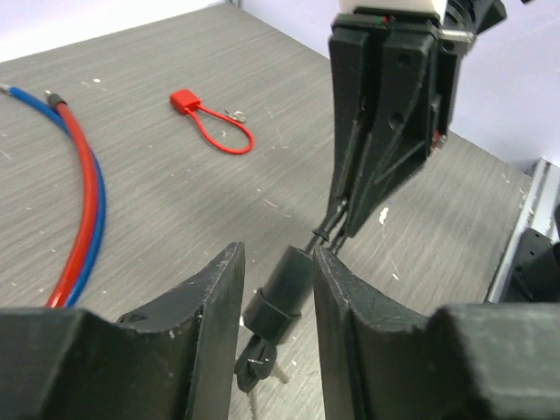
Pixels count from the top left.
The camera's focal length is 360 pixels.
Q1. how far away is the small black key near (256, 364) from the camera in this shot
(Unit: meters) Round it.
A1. About 0.19m.

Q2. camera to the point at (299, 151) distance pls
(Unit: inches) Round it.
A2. About 20in.

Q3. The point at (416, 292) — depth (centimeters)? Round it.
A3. About 40cm.

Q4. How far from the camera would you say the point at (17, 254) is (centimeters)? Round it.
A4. About 34cm.

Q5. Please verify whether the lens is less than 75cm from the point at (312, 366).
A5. Yes.

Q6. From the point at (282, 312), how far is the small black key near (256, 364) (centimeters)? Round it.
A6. About 4cm.

